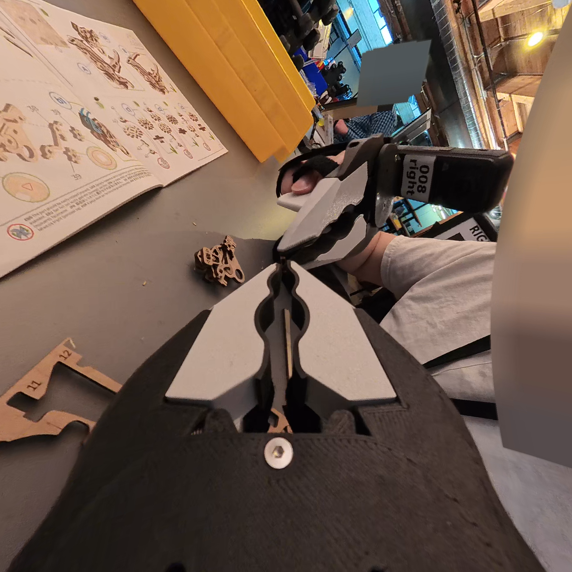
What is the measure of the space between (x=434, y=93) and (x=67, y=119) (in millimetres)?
6768

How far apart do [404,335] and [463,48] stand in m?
6.128

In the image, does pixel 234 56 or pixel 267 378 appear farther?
pixel 234 56

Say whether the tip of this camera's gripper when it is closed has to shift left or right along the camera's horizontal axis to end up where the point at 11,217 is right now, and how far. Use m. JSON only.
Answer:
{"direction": "left", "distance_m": 0.121}

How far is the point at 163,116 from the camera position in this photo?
23.5cm

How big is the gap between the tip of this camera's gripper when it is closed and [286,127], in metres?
0.287

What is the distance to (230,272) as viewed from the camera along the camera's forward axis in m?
0.202

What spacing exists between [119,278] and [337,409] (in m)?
0.138

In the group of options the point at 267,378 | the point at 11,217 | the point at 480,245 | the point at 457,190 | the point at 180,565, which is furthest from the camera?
the point at 480,245

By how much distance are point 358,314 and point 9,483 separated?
0.135 meters

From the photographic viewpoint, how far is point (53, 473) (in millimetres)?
90

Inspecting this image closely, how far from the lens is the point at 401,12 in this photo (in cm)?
422.2

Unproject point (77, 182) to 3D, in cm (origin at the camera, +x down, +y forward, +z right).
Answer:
(-5.6, 12.9, -11.2)

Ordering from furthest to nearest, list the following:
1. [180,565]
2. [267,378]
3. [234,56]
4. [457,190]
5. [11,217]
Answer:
1. [234,56]
2. [457,190]
3. [11,217]
4. [267,378]
5. [180,565]

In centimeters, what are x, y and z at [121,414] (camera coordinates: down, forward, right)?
(3.3, 6.1, -4.2)

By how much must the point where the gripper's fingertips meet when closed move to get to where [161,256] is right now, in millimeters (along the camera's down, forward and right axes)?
(-7, 15, -86)

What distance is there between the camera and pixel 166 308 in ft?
0.506

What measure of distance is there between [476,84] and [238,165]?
6123 millimetres

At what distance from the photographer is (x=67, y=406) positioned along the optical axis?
3.95 inches

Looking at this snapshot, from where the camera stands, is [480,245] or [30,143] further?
[480,245]

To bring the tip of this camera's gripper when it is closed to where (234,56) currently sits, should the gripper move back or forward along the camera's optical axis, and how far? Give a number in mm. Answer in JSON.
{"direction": "forward", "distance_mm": 146}

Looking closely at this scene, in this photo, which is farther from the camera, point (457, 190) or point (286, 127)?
point (286, 127)

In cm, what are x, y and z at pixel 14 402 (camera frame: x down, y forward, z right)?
(4.3, 9.0, -10.1)

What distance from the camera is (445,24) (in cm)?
391.1

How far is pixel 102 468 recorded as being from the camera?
52 mm

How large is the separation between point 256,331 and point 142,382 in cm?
3.6

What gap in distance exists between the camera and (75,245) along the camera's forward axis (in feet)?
0.419
